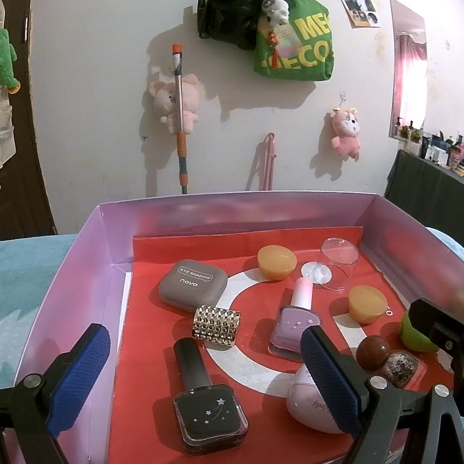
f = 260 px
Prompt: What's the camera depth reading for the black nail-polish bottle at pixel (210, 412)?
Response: I'd say 0.112 meters.

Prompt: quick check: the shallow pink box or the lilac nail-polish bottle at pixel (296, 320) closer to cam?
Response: Looks like the shallow pink box.

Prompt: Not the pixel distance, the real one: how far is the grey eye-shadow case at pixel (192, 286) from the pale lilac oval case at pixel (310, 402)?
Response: Best guess: 0.121 meters.

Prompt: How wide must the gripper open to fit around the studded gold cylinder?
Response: I'd say 0.030 meters.

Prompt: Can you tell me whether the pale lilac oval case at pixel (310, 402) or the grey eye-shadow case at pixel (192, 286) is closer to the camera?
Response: Should be the pale lilac oval case.

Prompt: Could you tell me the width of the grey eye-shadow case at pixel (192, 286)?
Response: I'd put it at 0.048 meters.

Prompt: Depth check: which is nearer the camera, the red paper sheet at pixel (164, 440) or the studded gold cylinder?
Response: The closer one is the red paper sheet.

